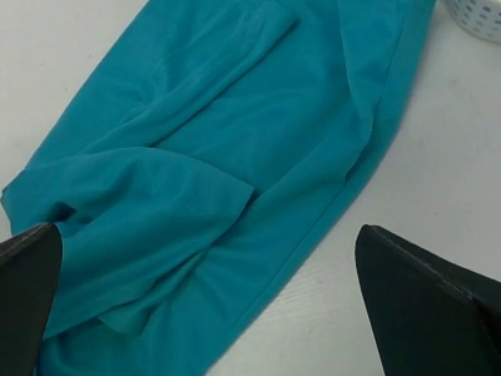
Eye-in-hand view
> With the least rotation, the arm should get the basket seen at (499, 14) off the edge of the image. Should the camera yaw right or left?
Left.
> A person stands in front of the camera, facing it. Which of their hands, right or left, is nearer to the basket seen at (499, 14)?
Left.
